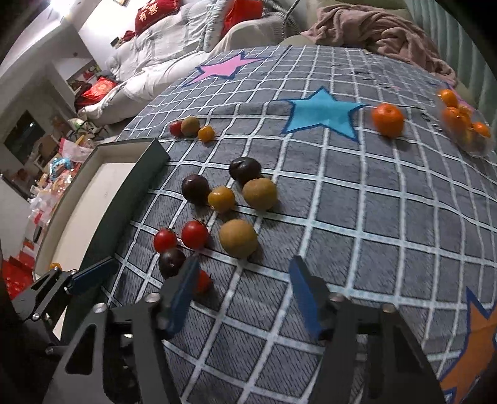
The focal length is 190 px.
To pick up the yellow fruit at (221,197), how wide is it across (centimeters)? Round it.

about 2 centimeters

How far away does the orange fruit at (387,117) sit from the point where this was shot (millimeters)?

about 136 millimeters

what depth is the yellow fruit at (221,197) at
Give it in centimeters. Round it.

about 15 centimeters

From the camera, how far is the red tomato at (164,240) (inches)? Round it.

about 6 inches

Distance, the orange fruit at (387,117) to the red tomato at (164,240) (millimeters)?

about 243 millimeters

